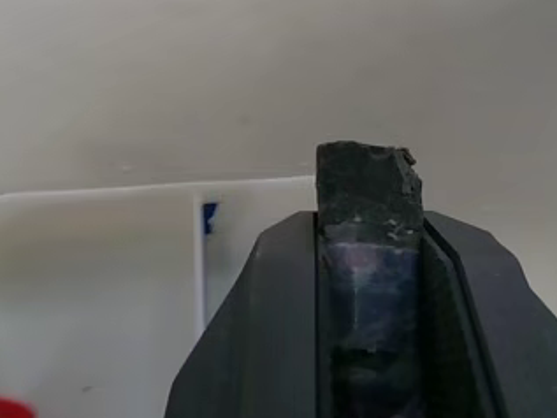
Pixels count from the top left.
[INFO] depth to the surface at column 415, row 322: 8.1 cm
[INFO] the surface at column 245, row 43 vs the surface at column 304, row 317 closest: the surface at column 304, row 317
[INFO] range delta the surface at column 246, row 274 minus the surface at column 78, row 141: -9.0 cm
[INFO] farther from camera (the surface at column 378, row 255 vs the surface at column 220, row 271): the surface at column 220, row 271
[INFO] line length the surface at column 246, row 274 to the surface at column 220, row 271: 6.8 cm
